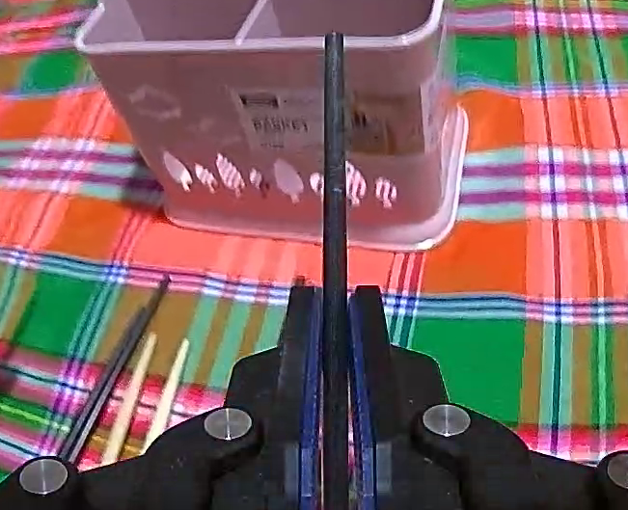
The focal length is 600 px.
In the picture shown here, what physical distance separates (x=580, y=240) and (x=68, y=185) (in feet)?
0.901

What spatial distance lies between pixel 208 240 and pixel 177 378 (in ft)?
0.244

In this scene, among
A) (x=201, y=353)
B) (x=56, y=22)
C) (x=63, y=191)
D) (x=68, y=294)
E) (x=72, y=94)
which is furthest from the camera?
(x=56, y=22)

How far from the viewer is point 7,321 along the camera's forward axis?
0.280 meters

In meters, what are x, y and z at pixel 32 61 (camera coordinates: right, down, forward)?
(-0.228, -0.147, 0.420)

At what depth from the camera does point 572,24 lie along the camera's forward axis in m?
0.317

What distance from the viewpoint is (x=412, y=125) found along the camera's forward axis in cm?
20.5

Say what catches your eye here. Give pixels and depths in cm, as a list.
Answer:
- pink utensil holder [275, 79]: 20.1 cm

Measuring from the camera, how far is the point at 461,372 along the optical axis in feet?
0.728

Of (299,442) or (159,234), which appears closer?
(299,442)

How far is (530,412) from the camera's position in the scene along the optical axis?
20.5 centimetres

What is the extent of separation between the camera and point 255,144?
0.236m

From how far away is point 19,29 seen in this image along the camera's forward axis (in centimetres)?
46.4

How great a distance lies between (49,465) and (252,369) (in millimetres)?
39

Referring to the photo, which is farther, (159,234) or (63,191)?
(63,191)

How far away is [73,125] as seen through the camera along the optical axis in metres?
0.357

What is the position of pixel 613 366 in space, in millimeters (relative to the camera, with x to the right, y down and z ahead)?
(113, 47, 205)

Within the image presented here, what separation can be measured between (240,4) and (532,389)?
19.3 centimetres
